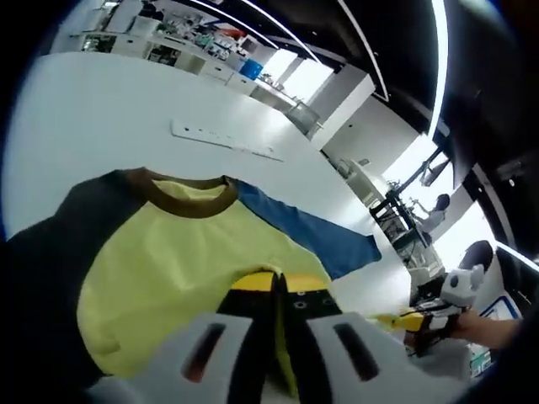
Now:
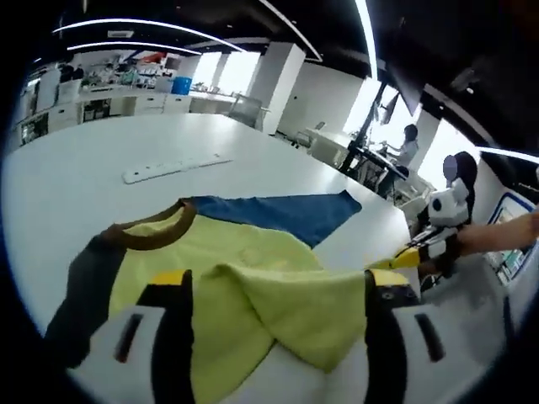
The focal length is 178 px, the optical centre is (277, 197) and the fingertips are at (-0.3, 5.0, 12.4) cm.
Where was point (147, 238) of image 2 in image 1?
[176, 201]
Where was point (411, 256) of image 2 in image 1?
[414, 320]
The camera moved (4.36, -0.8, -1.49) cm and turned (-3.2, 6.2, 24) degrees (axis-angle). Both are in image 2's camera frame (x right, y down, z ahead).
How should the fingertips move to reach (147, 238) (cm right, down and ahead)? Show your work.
Same point in image 1: (176, 201)
Lens distortion: too large to triangulate
Depth ≈ 17.5 cm
Right of the camera ≈ -16.2 cm
Down from the camera ≈ 5.2 cm
Offset = (right, down, depth) - fingertips = (-16.2, 5.2, 17.5) - (-0.3, 5.0, 12.4) = (-15.9, 0.2, 5.1) cm
Would closing now pinch that exact spot? no
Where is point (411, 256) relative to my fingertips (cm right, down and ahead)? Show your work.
Same point in image 1: (414, 320)
Lens distortion: too large to triangulate
Depth ≈ 22.7 cm
Right of the camera ≈ 22.9 cm
Down from the camera ≈ 10.1 cm
Offset = (right, down, depth) - fingertips = (22.9, 10.1, 22.7) - (-0.3, 5.0, 12.4) = (23.2, 5.1, 10.3) cm
Would closing now pinch that exact spot? no
